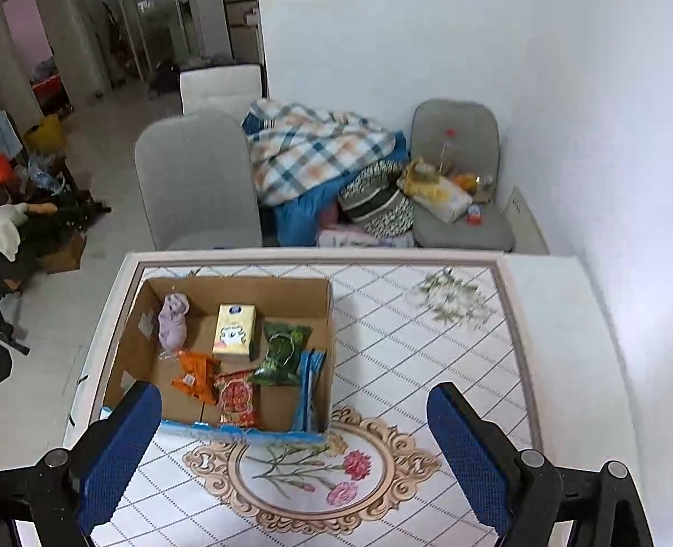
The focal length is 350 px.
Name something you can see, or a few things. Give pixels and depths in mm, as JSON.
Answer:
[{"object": "cardboard box", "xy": [130, 334], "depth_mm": 491}, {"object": "lilac soft cloth", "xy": [173, 323], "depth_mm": 533}, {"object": "yellow tissue pack", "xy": [235, 332], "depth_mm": 550}, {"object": "orange packet", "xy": [198, 376], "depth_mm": 493}, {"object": "blue bag", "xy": [310, 390], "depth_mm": 498}, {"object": "red packet", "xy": [238, 399], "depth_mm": 494}]

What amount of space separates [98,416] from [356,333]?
50.4 cm

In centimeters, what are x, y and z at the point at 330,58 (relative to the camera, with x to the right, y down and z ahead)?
(0.1, -78.9, 108.9)

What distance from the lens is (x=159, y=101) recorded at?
3.032 metres

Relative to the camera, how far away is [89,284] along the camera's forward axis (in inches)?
59.56

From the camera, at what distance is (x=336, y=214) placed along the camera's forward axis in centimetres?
130.6

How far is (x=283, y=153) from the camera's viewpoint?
1103 millimetres

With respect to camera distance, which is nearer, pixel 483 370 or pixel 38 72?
pixel 483 370

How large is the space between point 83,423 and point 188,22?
431.3cm

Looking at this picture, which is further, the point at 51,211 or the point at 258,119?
the point at 51,211

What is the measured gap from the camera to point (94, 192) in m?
2.037

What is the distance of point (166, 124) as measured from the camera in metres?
0.877

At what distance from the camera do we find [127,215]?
73.25 inches

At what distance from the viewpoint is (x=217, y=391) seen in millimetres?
523

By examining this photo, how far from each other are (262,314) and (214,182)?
0.599m

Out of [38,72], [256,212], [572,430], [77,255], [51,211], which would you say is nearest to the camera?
[572,430]

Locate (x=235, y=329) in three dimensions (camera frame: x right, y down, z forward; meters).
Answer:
(-0.168, 0.094, 0.553)

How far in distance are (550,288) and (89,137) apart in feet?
12.518
